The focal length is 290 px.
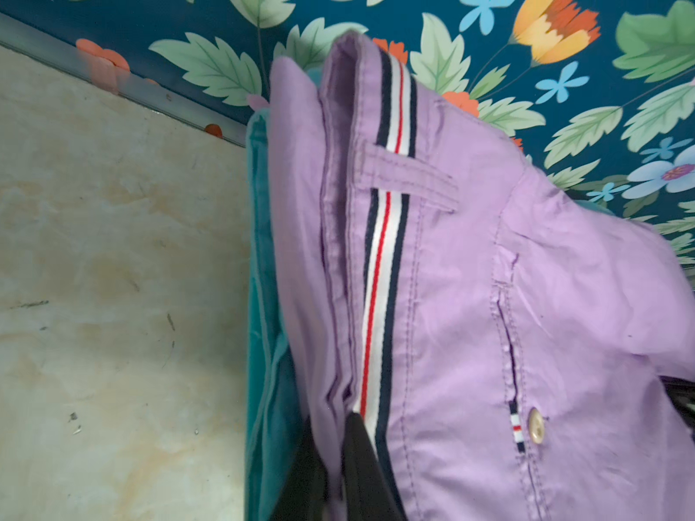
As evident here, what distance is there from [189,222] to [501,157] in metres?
0.207

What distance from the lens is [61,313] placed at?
15.5 cm

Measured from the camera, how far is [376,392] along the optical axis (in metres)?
0.115

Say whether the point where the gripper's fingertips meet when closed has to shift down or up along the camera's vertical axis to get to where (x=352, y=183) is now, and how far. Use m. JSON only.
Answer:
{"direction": "up", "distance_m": 0.075}

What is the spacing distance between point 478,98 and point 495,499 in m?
0.248

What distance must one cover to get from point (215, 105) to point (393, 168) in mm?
208

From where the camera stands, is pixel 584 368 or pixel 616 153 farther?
pixel 616 153

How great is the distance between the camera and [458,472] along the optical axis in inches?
4.81

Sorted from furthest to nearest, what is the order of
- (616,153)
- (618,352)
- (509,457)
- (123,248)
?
(616,153) → (618,352) → (123,248) → (509,457)

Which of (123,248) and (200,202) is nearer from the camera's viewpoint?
(123,248)

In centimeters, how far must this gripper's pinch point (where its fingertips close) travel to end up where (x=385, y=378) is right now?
2.7

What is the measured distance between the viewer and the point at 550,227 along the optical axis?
0.204 metres

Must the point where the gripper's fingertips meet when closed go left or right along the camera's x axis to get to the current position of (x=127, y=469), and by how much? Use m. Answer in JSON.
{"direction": "left", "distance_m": 0.117}

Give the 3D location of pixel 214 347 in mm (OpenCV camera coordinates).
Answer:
(-88, 53, 190)

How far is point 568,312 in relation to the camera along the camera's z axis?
20.6cm

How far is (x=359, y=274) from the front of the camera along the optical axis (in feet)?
0.332

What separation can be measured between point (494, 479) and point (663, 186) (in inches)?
15.13

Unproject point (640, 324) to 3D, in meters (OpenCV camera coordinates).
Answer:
(0.251, 0.051, 0.253)

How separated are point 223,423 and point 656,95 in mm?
387

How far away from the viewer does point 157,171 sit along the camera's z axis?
0.198 metres

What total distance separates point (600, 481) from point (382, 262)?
0.606 feet

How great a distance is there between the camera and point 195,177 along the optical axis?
211mm

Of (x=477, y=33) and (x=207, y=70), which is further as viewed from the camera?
(x=207, y=70)

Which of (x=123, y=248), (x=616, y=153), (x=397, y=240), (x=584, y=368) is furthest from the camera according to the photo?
(x=616, y=153)

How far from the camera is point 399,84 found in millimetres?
115

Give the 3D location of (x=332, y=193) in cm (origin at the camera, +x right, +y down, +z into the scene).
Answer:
(-0.5, -2.0, 9.5)

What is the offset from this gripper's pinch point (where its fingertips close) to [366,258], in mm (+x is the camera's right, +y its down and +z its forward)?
(8, -51, 9)
